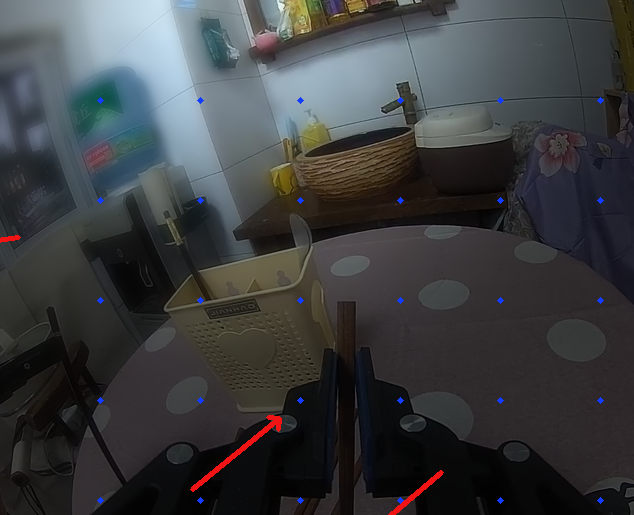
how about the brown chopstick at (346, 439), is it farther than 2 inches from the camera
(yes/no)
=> Yes
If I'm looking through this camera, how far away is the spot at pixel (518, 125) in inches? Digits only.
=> 34.2
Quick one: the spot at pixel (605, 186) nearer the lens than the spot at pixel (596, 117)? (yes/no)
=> Yes
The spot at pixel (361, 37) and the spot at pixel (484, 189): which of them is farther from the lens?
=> spot at pixel (361, 37)
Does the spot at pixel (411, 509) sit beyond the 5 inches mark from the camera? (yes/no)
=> Yes
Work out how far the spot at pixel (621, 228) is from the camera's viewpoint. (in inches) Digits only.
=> 19.5
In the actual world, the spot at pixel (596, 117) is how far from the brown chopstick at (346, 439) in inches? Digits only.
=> 51.8
